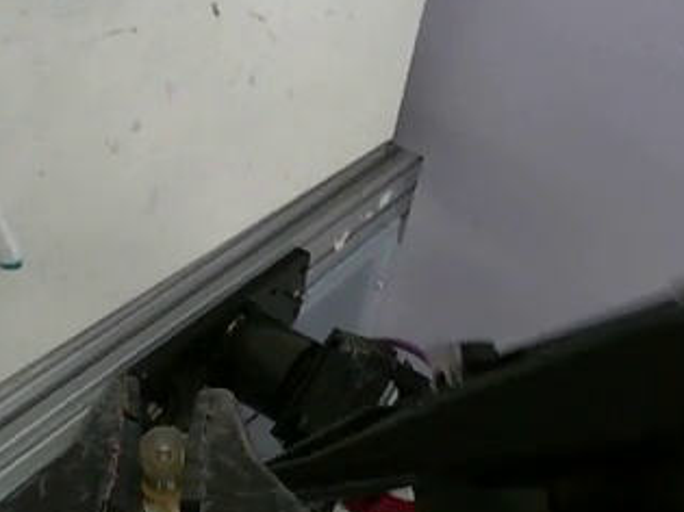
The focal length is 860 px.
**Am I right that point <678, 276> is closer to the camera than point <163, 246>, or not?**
No.

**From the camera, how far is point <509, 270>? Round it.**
81cm.

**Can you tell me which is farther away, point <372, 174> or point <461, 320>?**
Point <461, 320>.

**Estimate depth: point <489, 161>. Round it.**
77cm.

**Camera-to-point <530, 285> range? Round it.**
80cm.

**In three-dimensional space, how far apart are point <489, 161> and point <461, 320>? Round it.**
17cm.

